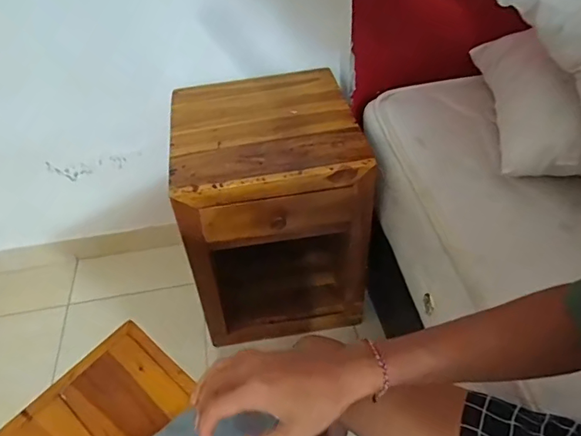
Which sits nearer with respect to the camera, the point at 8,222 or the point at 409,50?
the point at 409,50

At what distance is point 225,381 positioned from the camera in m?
0.44

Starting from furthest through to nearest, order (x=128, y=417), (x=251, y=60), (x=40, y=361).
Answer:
1. (x=40, y=361)
2. (x=251, y=60)
3. (x=128, y=417)

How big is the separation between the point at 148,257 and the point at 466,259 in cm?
98.9

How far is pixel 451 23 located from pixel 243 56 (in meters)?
0.50

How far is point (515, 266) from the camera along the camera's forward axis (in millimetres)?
719

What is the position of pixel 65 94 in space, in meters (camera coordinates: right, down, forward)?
(-0.594, -0.326, 1.201)

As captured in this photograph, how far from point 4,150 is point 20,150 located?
4.1cm

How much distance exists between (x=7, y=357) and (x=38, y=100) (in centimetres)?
73.5

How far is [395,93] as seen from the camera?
1070 millimetres

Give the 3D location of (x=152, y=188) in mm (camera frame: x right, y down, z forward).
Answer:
(-415, -89, 1385)

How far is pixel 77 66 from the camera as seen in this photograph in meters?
1.18

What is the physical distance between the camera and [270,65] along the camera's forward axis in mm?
1185

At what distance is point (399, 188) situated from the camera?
90.7 cm

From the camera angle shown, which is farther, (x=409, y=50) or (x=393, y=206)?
(x=409, y=50)

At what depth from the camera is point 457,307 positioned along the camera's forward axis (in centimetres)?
75.2

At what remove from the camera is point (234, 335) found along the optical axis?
122.4 centimetres

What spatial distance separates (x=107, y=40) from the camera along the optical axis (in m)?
1.15

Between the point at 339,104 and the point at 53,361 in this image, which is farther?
the point at 53,361

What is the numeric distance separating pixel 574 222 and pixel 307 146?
48.2 cm

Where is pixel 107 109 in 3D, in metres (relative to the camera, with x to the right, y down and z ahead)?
(-0.501, -0.299, 1.248)

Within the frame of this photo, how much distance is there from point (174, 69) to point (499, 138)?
0.81 meters

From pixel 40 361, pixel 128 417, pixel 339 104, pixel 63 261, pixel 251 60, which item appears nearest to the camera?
pixel 128 417
